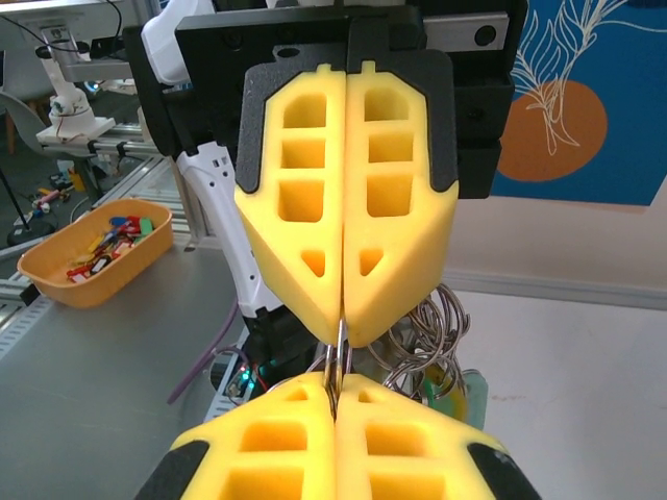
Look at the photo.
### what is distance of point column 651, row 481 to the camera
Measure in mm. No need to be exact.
452

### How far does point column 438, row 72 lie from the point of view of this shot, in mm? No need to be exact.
97

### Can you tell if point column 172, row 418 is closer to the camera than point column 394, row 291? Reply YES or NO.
NO

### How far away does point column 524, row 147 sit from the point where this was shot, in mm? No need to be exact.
626

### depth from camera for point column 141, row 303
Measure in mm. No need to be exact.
675

